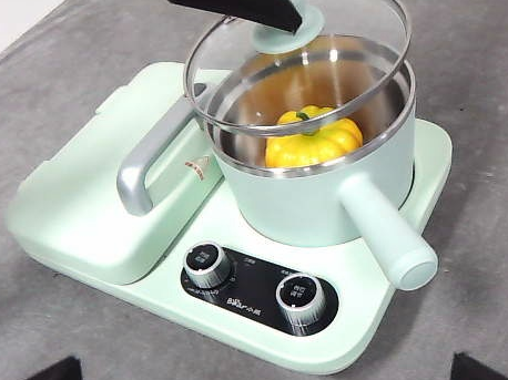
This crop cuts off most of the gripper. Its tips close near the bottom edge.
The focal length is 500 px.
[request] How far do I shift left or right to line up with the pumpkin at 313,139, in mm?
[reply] It's 38 millimeters to the right.
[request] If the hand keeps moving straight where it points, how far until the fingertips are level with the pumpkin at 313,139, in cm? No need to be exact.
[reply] I'd say 29 centimeters.
